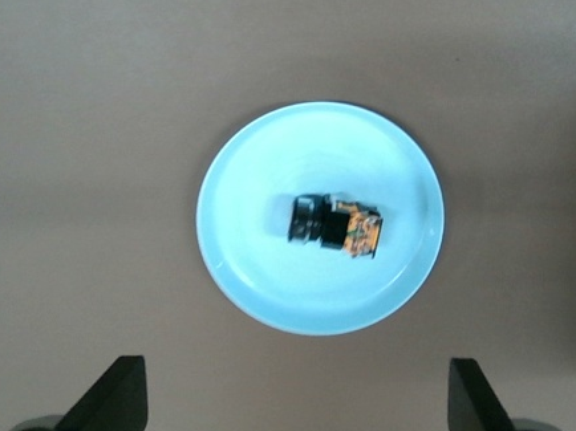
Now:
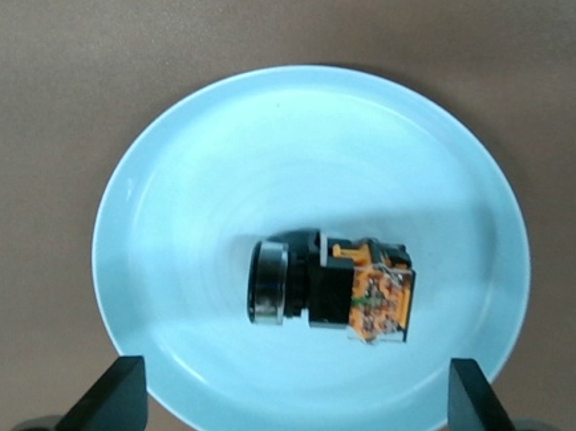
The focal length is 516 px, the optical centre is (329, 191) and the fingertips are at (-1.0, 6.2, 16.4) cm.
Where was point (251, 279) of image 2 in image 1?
[292, 217]
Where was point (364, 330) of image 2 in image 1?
[351, 250]
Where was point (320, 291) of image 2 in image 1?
[330, 225]
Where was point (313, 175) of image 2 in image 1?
[329, 162]
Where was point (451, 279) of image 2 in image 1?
[401, 226]
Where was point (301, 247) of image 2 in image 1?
[321, 201]
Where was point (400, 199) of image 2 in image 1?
[376, 179]
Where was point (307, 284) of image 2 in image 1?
[323, 221]
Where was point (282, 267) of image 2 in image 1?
[310, 211]
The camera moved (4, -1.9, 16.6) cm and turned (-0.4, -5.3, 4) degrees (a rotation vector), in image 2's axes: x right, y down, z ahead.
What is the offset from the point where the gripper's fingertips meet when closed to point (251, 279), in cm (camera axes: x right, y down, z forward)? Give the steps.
In image 1: (292, 217)
Lens distortion: small
Corrected for the turn = (292, 217) rotated by (0.4, 5.3, -4) degrees = (342, 214)
Shift in x = 342 − 251 = 91 px
Pixels from centre = 342 − 329 = 13 px
Depth = (focal length × move right − pixels from centre × move ahead) / shift = (516 × 4 − 13 × 16.6) / 91 = (2064 − 215.8) / 91 = 1848.2 / 91 = 20.3 cm
Right of the camera = (x − centre x) × depth / focal length = (251 − 329) × 20.3 / 516 = -3.1 cm
Down from the camera = (y − centre y) × depth / focal length = (279 − 191) × 20.3 / 516 = 3.5 cm
From the fingertips = (right, down, depth) − fingertips = (-3.1, 3.5, 20.3) − (-1.0, 6.2, 16.4) = (-2.1, -2.7, 3.9) cm
If I closed now, would that point be between the fingertips? no
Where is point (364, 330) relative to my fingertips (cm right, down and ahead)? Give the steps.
In image 1: (351, 250)
Lens distortion: small
Corrected for the turn = (351, 250) rotated by (0.4, 5.3, -4) degrees = (403, 243)
Shift in y = 243 − 330 = -87 px
Pixels from centre = 243 − 191 = 52 px
Depth = (focal length × move down − pixels from centre × move ahead) / shift = (516 × (-1.9) − 52 × 16.6) / (-87) = (-980.4 − 863.2) / (-87) = -1843.6 / (-87) = 21.2 cm
Right of the camera = (x − centre x) × depth / focal length = (364 − 329) × 21.2 / 516 = 1.4 cm
Down from the camera = (y − centre y) × depth / focal length = (330 − 191) × 21.2 / 516 = 5.7 cm
From the fingertips = (right, down, depth) − fingertips = (1.4, 5.7, 21.2) − (-1.0, 6.2, 16.4) = (2.4, -0.5, 4.8) cm
If I closed now, would that point be between the fingertips? no
